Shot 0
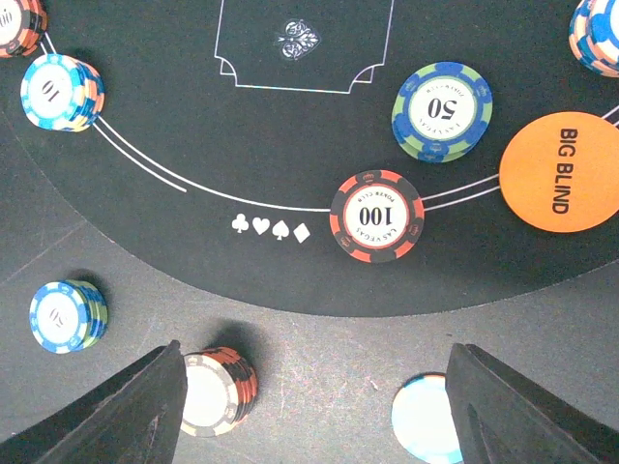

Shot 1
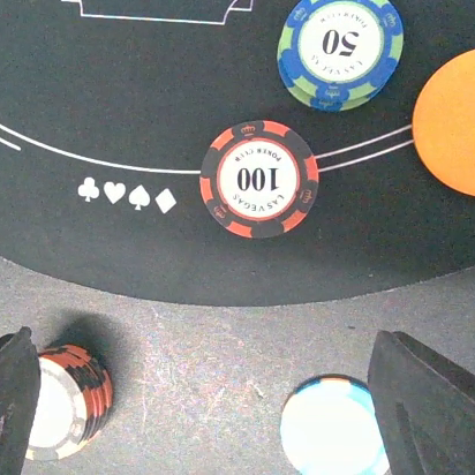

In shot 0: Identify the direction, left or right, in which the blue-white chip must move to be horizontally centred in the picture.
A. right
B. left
A. right
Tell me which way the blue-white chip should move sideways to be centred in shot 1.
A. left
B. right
A. left
